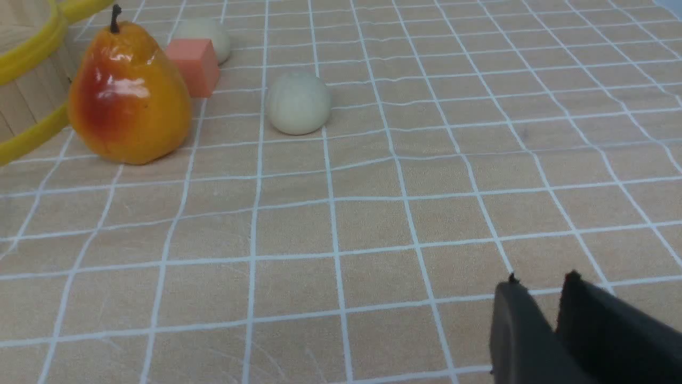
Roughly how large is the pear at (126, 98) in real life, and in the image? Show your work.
True size ~ 8.2 cm
Edge pixels: (85, 145), (166, 54)
Apparent size = sqrt((166 - 85)**2 + (145 - 54)**2) = 122 px
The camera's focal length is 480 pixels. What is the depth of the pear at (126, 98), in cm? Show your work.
Depth = focal length * true size / apparent size = 480 * 8.2 / 122 = 32.3 cm
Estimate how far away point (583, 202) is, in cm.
30.8
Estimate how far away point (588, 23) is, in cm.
49.2
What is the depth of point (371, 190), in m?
0.319
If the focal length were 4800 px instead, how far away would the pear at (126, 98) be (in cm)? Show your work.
Depth = focal length * true size / apparent size = 4800 * 8.2 / 122 = 322.6 cm
